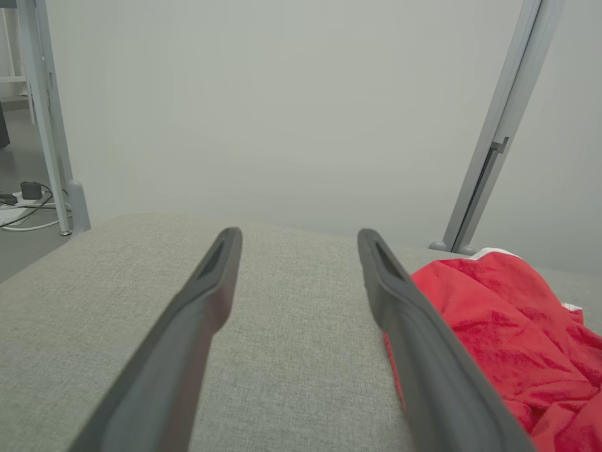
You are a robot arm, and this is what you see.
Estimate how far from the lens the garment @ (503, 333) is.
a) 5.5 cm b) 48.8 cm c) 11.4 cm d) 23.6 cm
d
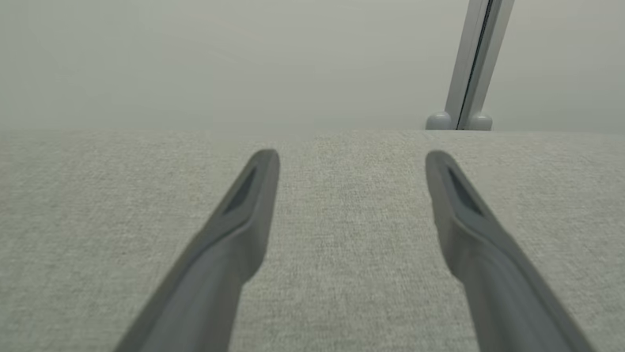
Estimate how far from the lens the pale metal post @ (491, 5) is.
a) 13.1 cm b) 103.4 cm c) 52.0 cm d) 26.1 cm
c
